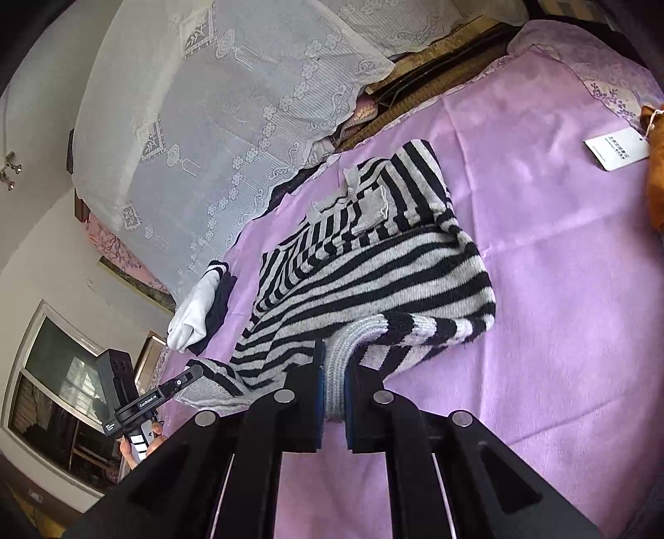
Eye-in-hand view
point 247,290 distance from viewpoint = 22.1 inches
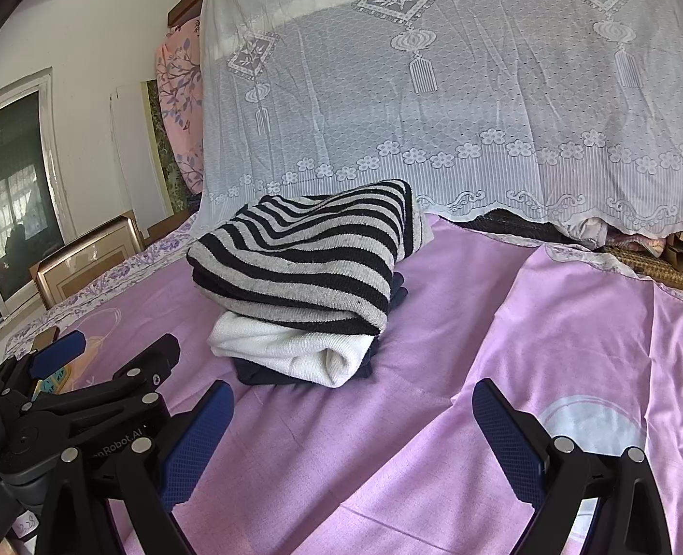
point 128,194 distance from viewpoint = 48.3 inches
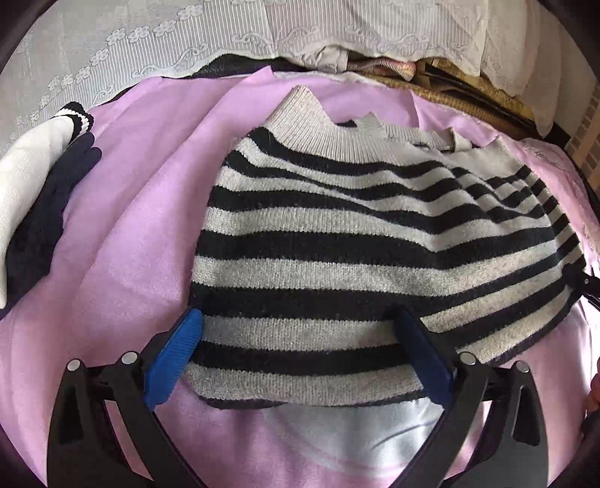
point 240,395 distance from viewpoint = 3.3 inches
